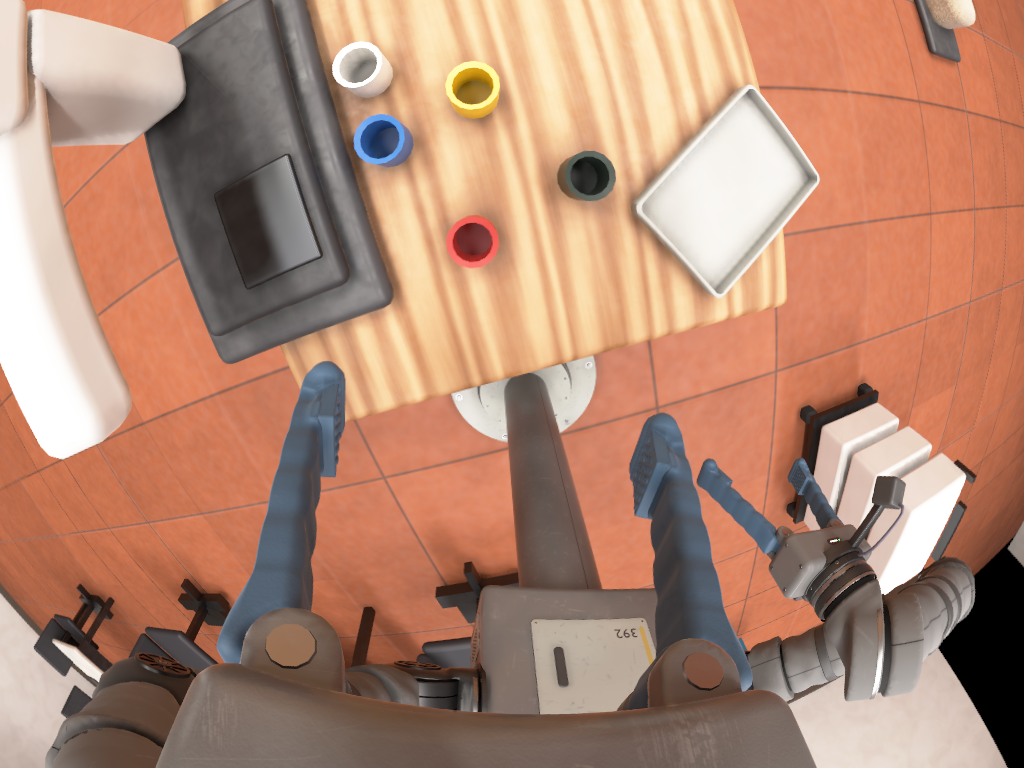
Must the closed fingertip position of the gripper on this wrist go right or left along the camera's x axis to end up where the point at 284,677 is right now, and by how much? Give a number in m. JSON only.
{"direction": "left", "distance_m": 0.029}

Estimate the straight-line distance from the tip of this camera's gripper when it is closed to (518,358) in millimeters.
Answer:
537

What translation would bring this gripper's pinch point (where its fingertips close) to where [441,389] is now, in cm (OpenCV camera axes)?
(-11.5, -0.6, 55.1)

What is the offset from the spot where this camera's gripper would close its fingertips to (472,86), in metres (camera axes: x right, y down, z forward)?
(-0.051, -0.456, 0.342)

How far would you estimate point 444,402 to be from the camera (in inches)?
63.42

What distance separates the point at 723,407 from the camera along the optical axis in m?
1.69

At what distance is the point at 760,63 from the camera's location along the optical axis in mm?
1077

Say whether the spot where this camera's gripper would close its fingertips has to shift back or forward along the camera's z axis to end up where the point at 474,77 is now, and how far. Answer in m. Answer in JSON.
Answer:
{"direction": "forward", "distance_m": 0.322}

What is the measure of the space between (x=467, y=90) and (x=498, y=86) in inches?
3.44

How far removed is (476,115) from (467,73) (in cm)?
6.5

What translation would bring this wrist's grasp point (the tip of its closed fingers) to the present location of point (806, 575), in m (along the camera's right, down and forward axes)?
(0.250, 0.143, 0.090)

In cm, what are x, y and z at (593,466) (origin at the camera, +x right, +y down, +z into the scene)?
(35.1, 35.5, 178.0)

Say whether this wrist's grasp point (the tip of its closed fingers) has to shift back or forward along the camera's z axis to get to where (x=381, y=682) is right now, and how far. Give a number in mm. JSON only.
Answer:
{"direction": "forward", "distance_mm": 192}

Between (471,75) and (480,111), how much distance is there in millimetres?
67

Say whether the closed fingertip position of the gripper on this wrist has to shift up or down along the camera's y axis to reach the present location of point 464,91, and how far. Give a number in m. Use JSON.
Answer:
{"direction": "up", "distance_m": 0.448}

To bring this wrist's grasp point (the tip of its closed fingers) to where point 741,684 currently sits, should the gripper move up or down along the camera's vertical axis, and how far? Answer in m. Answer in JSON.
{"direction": "down", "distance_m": 0.048}

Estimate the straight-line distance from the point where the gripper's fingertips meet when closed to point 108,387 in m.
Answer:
0.38

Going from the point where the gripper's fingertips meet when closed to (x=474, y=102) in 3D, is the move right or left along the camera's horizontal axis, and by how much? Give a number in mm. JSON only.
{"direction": "left", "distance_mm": 48}

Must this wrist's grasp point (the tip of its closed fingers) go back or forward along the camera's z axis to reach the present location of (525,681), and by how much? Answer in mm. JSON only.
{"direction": "forward", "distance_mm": 266}

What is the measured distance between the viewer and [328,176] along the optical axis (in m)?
0.52
